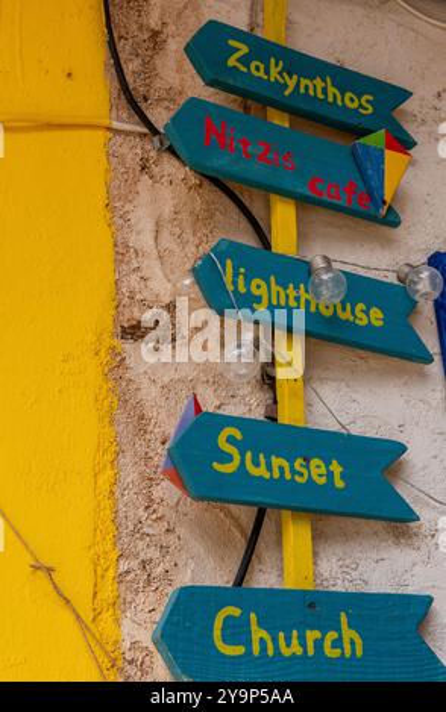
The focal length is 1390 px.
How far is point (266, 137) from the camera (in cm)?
241.5
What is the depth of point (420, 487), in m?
2.370
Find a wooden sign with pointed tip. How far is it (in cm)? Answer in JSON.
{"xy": [287, 467], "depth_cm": 217.3}
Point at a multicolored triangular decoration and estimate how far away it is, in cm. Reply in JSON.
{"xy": [178, 432], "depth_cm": 210.3}
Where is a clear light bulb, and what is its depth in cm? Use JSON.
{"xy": [326, 281], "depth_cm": 229.3}
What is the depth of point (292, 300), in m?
2.322
